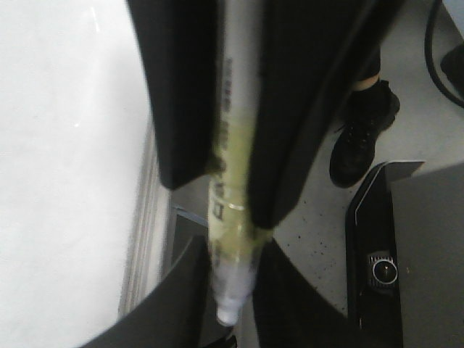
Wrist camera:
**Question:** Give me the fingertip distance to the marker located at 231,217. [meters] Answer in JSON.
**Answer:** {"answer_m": 0.039}

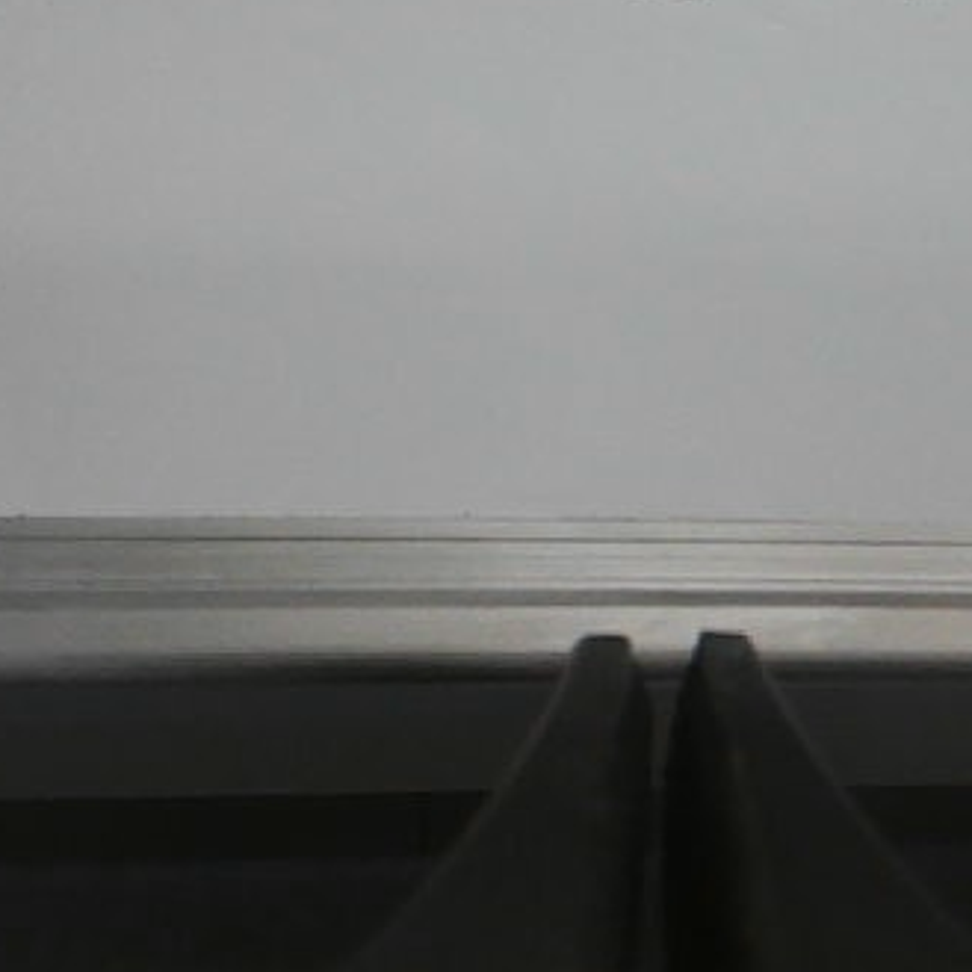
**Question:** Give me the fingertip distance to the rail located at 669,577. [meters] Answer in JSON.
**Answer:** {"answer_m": 0.069}

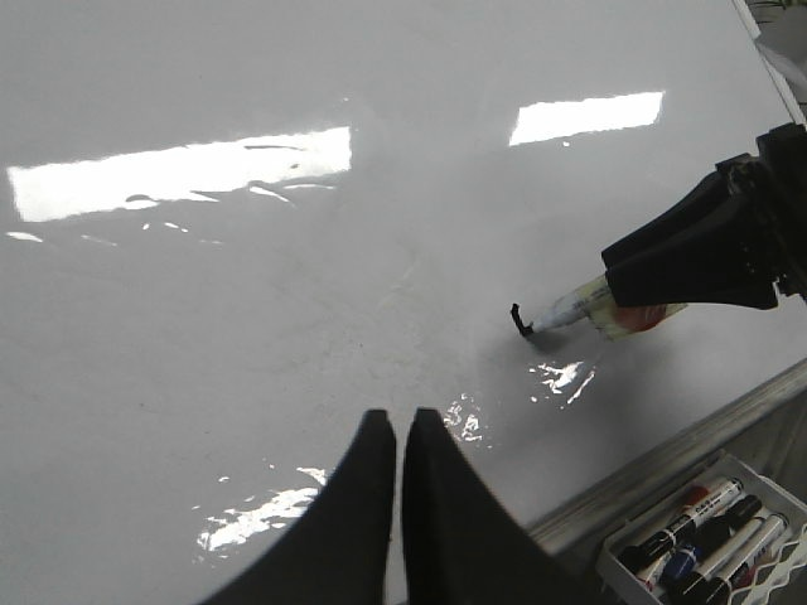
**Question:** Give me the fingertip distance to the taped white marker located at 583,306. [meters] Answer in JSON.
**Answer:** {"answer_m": 0.237}

